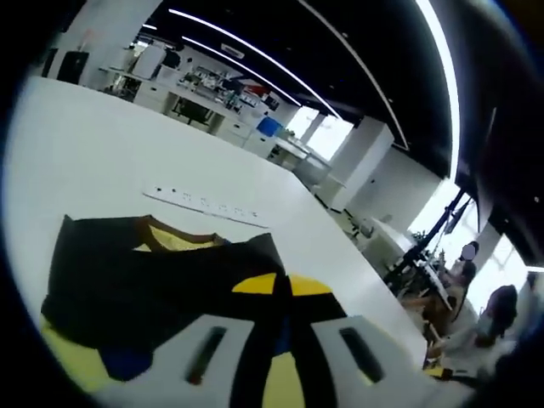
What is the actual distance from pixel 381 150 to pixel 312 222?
441.1 cm

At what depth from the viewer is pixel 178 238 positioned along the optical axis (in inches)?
9.08

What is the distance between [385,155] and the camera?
14.868 ft

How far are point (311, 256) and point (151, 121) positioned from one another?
28.91 inches

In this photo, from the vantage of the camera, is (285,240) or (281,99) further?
(281,99)

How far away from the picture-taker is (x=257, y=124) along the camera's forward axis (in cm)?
234.0

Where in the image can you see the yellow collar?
(174, 236)

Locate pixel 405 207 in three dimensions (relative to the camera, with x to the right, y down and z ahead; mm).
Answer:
(3224, 184, 3800)

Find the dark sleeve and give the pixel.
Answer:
(127, 285)

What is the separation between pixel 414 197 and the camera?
12.061 ft

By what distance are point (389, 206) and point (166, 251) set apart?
4.977 meters

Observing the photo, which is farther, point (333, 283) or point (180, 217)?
point (333, 283)

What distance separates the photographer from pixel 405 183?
3.925 metres

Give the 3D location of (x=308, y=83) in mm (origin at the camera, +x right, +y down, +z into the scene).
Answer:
(885, -3640, 4687)

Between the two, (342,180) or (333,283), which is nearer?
(333,283)

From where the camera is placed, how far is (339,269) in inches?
17.68

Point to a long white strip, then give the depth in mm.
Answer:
[204,204], 348 mm

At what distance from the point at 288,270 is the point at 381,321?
29.8 centimetres

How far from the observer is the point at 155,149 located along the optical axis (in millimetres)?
388

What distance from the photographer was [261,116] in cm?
226.3
